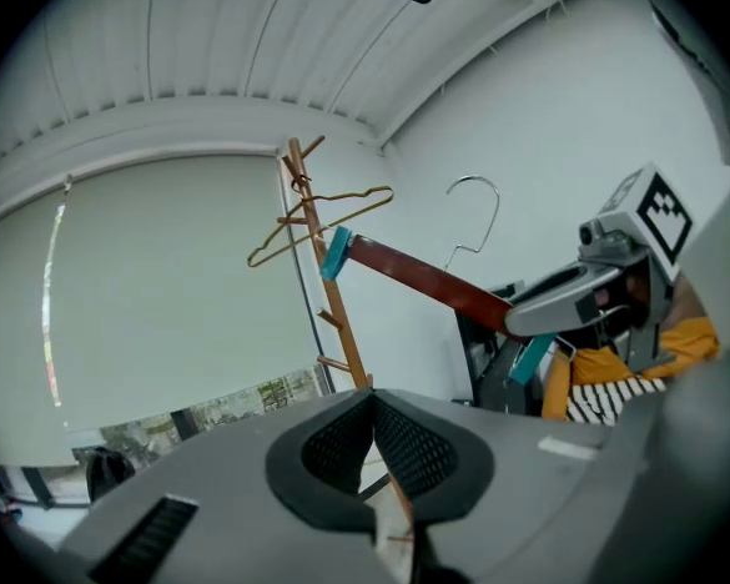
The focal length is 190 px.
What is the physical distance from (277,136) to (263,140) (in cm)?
11.2

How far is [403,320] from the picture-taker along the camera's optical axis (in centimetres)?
132.5

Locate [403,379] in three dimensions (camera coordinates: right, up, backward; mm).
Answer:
(265, -602, -1200)

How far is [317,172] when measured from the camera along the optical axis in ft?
4.000

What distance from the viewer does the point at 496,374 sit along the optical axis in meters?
0.938

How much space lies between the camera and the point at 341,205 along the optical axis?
126.4 cm

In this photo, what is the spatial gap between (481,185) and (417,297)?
3.237ft

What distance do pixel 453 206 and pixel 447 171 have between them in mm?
304

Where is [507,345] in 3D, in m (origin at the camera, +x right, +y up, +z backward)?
(0.791, -0.291, -0.880)

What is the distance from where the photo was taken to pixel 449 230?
1.412 meters

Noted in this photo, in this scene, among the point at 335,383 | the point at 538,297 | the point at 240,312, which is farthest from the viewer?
the point at 335,383

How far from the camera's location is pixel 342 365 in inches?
16.98

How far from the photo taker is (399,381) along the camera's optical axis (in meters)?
1.179

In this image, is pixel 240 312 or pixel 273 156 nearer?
pixel 240 312

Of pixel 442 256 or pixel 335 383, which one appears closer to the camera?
pixel 335 383

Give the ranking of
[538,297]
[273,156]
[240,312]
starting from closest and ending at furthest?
[538,297]
[240,312]
[273,156]

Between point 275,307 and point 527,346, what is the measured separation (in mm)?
1148

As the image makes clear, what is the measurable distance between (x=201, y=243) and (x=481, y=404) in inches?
79.32

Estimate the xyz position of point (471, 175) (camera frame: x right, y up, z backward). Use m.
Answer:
(0.799, 0.887, -1.188)

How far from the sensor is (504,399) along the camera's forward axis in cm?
89.3

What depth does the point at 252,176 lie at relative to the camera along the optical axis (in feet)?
3.760

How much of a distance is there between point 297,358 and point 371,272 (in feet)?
2.374

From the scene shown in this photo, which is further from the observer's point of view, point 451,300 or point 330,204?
point 330,204
